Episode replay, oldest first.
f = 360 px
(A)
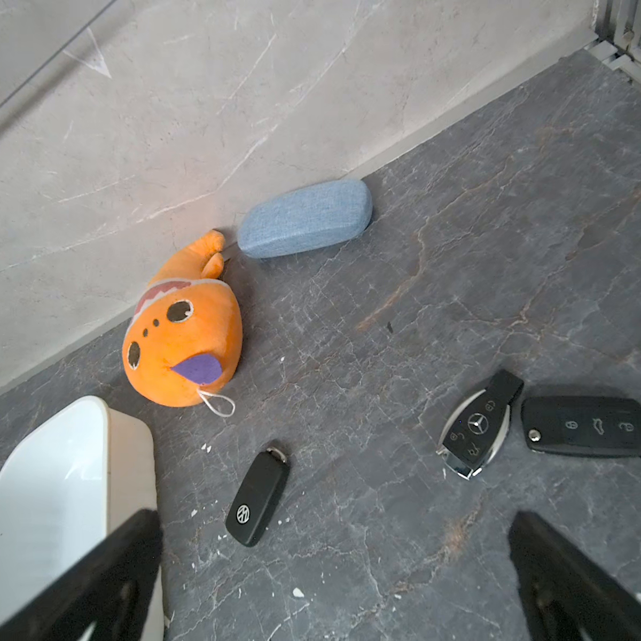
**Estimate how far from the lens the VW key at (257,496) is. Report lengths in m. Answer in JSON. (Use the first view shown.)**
{"answer_m": 0.285}

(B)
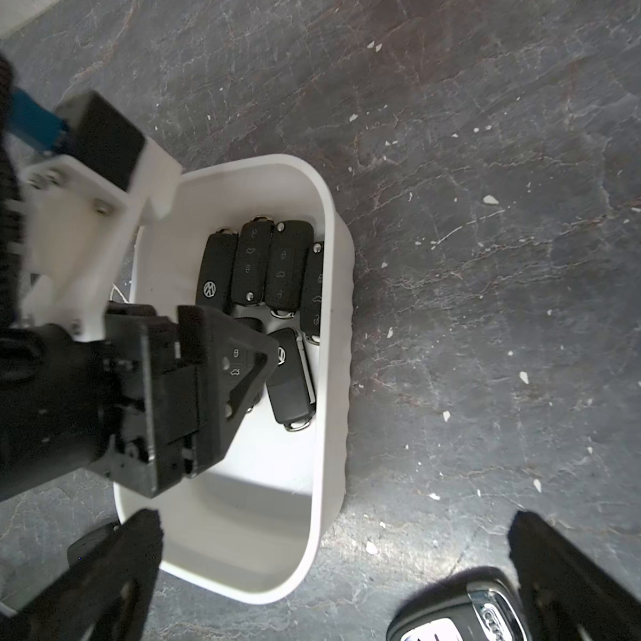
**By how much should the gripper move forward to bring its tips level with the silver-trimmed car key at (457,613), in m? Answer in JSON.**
{"answer_m": 0.050}

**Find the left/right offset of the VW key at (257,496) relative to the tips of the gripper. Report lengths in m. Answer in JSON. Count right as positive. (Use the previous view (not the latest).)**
{"right_m": -0.067}

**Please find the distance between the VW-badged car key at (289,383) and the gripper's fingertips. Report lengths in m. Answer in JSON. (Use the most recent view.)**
{"answer_m": 0.162}

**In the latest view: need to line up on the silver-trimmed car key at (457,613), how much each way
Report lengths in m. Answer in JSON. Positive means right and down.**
{"right_m": 0.065, "down_m": 0.140}

